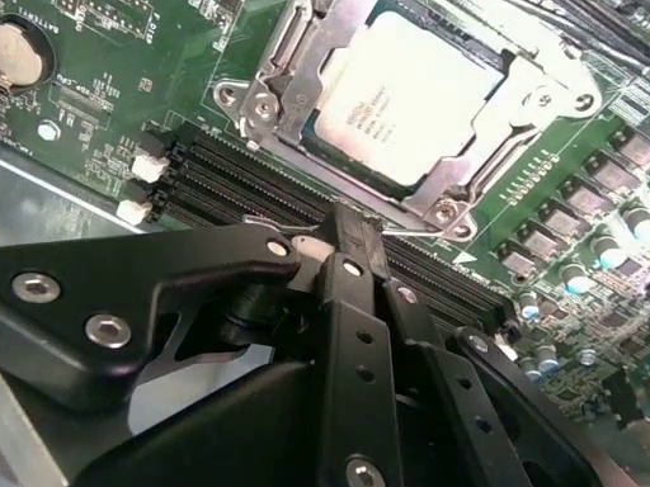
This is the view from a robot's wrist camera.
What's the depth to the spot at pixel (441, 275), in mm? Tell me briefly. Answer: About 196 mm from the camera.
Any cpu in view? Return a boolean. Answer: True
